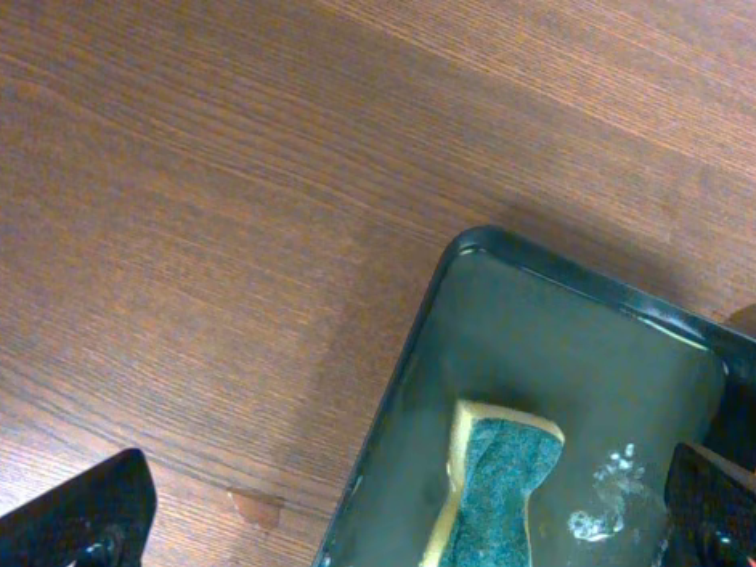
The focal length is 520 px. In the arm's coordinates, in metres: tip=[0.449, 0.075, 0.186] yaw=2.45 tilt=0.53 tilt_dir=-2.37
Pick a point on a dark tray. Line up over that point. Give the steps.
Dark tray: at (543, 339)
Spot straight below the gripper: (390, 376)
Error right in the image ≈ 0.086 m
Error up in the image ≈ 0.020 m
Image right, in the arm's axes = (cos(yaw), sin(yaw)) = (cos(2.45), sin(2.45)) = (-0.770, 0.638)
Image up, in the arm's axes = (-sin(yaw), cos(yaw)) = (-0.638, -0.770)
Move = error right × image right + error up × image up = 0.086 × (-0.770, 0.638) + 0.020 × (-0.638, -0.770) = (-0.079, 0.039) m
Goal = tip + move = (0.449, 0.075) + (-0.079, 0.039) = (0.370, 0.114) m
Length of the move = √((-0.079)² + 0.039²) = 0.088 m
Lined up already (within 0.02 m)? 0.088 ≥ 0.02, so no
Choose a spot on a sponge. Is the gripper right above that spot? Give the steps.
Sponge: at (506, 442)
Spot straight below the gripper: (390, 376)
Error right in the image ≈ 0.058 m
Error up in the image ≈ -0.031 m
Image right, in the arm's axes = (cos(yaw), sin(yaw)) = (cos(2.45), sin(2.45)) = (-0.770, 0.638)
Image up, in the arm's axes = (-sin(yaw), cos(yaw)) = (-0.638, -0.770)
Move = error right × image right + error up × image up = 0.058 × (-0.770, 0.638) + (-0.031) × (-0.638, -0.770) = (-0.025, 0.061) m
Goal = tip + move = (0.449, 0.075) + (-0.025, 0.061) = (0.424, 0.136) m
Length of the move = √((-0.025)² + 0.061²) = 0.066 m
Lined up (within 0.02 m)? 0.066 ≥ 0.02, so no
